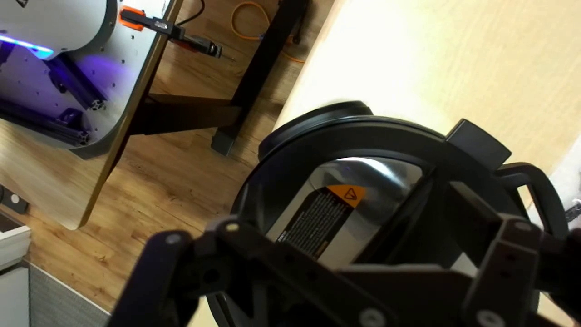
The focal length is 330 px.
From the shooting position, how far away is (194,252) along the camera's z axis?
110mm

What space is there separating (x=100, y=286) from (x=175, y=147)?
879mm

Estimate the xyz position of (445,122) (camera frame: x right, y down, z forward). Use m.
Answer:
(0.226, -0.062, 0.493)

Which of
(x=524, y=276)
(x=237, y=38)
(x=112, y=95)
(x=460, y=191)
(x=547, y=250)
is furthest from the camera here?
(x=237, y=38)

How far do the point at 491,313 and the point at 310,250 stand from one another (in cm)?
20.6

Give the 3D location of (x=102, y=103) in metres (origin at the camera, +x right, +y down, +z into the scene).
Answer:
(-0.304, -0.097, 0.533)

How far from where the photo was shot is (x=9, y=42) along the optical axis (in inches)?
21.49

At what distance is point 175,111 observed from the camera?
80.5 centimetres

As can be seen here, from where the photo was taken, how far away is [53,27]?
44.7cm

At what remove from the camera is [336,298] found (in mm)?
75

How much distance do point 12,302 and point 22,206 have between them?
1.703 ft

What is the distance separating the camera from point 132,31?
1.669 feet

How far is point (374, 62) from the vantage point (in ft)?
1.64

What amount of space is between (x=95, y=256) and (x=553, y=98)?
1.95 metres

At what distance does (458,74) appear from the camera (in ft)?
1.58

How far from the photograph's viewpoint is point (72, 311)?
180.9 cm

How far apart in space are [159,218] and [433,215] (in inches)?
62.30

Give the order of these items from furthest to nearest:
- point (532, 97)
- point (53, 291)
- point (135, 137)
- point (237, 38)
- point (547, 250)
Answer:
point (53, 291) > point (135, 137) > point (237, 38) > point (532, 97) > point (547, 250)

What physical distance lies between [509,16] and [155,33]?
50.7 centimetres

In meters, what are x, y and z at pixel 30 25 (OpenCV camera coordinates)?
(-0.332, -0.176, 0.423)

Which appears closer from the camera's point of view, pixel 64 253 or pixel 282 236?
pixel 282 236

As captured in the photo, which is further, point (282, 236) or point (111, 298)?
point (111, 298)

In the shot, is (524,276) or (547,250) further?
(547,250)
